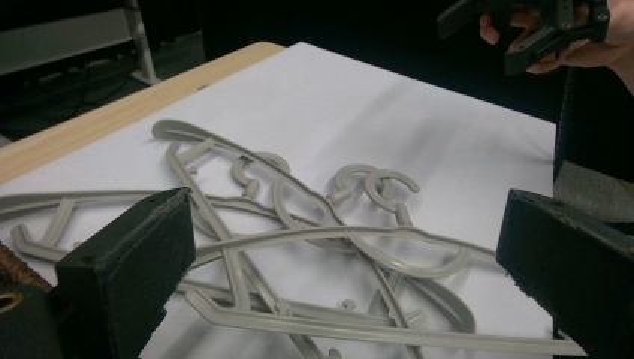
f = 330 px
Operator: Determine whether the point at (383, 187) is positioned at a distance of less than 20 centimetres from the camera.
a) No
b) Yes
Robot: a) No
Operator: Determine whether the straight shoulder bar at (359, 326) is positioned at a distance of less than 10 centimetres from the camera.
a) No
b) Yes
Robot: a) No
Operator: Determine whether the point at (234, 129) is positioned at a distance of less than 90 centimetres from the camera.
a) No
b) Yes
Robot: b) Yes
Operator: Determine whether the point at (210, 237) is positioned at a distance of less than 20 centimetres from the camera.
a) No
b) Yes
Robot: a) No
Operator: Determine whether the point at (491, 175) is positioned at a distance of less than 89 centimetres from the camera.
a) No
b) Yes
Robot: b) Yes
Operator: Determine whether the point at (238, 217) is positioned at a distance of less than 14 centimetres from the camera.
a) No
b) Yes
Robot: a) No
